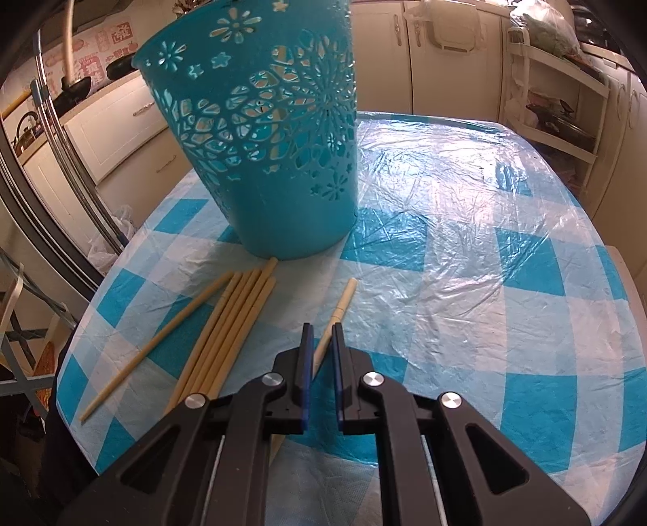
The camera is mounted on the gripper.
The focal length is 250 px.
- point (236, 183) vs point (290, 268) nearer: point (236, 183)
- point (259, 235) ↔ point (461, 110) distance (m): 1.02
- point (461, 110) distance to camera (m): 0.72
